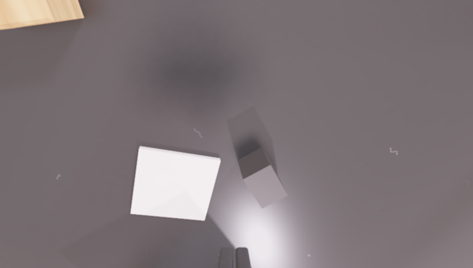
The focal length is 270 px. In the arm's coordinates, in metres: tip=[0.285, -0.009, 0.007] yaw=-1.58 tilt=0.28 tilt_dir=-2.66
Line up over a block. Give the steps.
Block: at (261, 178)
Going straight down, the gripper lands at: (218, 165)
Offset right in the image: about 0.027 m
Offset up in the image: about 0.000 m
Image right, in the arm's axes = (cos(yaw), sin(yaw)) = (cos(-1.58), sin(-1.58)) = (-0.009, -1.000)
Image up, in the arm's axes = (-sin(yaw), cos(yaw)) = (1.000, -0.009)
Move = offset right * image right + offset up * image up = 0.027 * (-0.009, -1.000) + 0.000 * (1.000, -0.009) = (0.000, -0.027) m
New position = tip + move = (0.285, -0.009) + (0.000, -0.027) = (0.285, -0.036) m
Length of the move = sqrt(0.000^2 + (-0.027)^2) = 0.027 m
Lined up to begin with (within 0.02 m)? 0.027 >= 0.02, so no
